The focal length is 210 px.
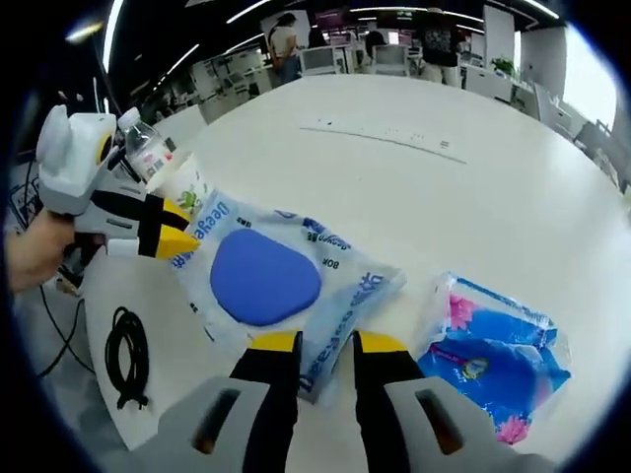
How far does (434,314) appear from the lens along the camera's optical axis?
0.12 m

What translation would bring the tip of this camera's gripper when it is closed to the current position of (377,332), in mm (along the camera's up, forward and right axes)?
(-7, 1, 24)

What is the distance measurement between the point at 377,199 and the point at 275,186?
121 millimetres

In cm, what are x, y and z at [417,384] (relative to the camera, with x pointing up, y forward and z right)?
(-5.4, 5.8, 3.4)

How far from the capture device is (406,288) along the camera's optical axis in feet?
0.47

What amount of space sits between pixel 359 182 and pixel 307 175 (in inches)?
2.58

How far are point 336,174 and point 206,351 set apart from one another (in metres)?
0.23

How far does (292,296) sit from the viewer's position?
14.3 centimetres

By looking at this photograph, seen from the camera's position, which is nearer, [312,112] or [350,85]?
[312,112]

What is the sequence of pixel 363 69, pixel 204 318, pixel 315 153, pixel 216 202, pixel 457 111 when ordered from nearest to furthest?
pixel 204 318 < pixel 216 202 < pixel 315 153 < pixel 457 111 < pixel 363 69

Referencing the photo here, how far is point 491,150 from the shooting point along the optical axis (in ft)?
0.77

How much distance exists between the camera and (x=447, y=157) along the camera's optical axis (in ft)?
0.76

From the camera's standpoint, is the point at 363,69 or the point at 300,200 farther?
the point at 363,69

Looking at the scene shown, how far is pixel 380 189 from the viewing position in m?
0.21

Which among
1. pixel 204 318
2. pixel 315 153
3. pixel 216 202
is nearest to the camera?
pixel 204 318

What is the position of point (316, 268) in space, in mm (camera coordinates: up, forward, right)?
(-21, 155, -6)

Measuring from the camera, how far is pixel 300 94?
0.53 meters

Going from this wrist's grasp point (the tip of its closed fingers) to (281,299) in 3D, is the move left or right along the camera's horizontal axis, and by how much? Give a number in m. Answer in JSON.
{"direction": "left", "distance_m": 0.043}

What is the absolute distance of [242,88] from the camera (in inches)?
133.09

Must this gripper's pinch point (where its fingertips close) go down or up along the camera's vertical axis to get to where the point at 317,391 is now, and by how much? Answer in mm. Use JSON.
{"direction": "down", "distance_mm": 37}

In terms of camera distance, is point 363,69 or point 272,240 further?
point 363,69

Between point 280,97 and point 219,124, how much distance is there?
21.9 centimetres

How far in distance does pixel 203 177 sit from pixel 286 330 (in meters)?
0.19

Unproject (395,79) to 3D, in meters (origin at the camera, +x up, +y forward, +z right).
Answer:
(0.584, 0.556, 0.256)

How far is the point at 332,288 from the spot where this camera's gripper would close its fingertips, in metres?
0.03

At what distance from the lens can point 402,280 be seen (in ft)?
0.44

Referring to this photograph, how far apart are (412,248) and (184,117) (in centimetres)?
217.6
